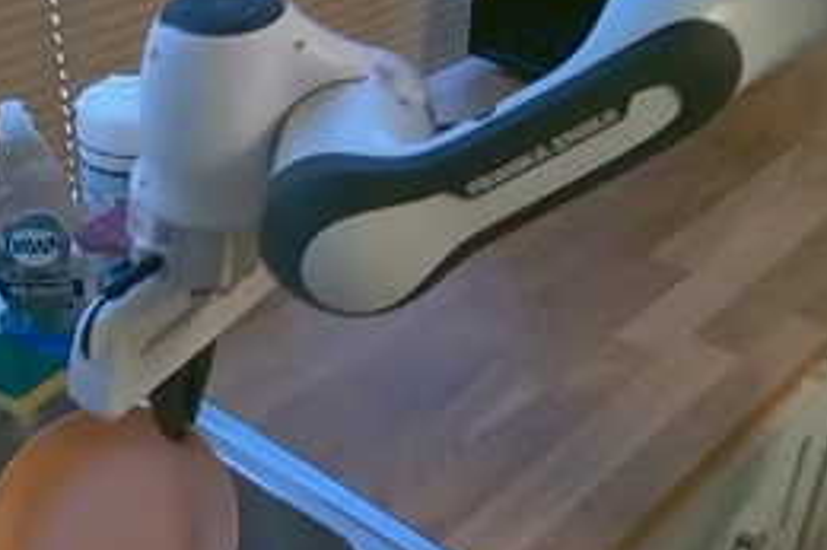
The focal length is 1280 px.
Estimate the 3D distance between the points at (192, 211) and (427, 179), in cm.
16.7
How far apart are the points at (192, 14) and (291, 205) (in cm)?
13.3
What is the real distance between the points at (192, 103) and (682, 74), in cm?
25.8
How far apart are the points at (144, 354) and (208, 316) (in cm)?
6.8
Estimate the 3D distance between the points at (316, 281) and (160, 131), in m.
0.135
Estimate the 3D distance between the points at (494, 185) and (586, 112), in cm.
5.8
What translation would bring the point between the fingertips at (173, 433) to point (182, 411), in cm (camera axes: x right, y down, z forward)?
0.8, -2.0, -2.9
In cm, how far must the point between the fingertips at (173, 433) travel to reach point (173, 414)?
4.0
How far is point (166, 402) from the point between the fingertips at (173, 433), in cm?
5.0
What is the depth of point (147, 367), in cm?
80.9
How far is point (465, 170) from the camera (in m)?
0.642
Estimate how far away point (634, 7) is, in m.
0.635
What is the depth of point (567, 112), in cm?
62.8
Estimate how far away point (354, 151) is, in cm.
67.6
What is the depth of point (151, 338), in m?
0.801
